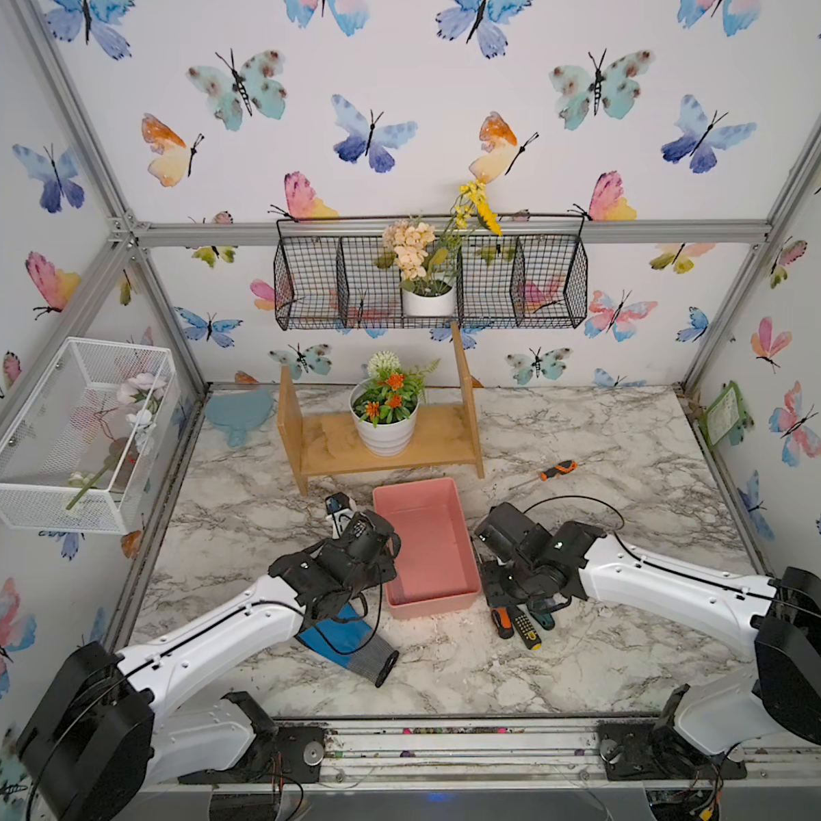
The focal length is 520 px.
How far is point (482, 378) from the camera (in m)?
1.245
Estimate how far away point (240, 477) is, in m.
1.071
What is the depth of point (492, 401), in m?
1.214
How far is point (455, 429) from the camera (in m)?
1.058
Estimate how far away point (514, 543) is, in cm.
65.9
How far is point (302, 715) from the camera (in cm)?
79.2
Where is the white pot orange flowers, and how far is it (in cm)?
(385, 404), 90.1 cm
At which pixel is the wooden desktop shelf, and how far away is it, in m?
(321, 442), 1.035 m
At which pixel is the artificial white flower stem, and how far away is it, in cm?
(137, 393), 78.2 cm
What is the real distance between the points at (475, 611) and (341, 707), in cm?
26.5
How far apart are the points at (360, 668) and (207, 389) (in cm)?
78.4
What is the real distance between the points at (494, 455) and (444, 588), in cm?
32.0
